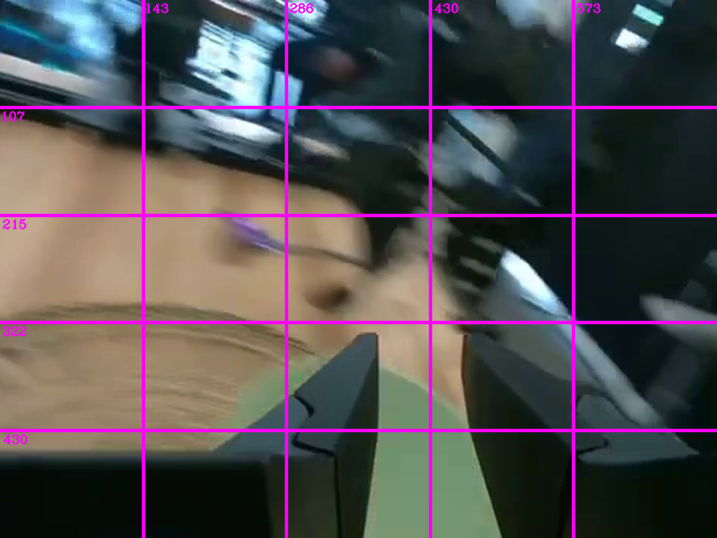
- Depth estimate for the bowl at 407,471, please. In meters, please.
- 0.286 meters
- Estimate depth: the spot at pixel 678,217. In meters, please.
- 1.987 meters
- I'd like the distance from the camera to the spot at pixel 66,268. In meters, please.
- 0.388 meters
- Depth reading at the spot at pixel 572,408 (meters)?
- 0.068 meters
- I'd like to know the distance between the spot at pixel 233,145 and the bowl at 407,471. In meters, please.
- 0.492 meters
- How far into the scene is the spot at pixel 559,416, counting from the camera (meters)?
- 0.066 meters
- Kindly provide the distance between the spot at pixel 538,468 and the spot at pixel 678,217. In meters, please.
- 2.355 meters
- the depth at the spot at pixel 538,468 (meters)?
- 0.067 meters
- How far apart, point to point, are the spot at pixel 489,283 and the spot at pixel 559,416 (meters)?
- 0.788 meters
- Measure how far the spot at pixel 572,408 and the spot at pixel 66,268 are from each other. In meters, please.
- 0.413 meters
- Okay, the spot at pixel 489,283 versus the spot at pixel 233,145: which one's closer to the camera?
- the spot at pixel 233,145
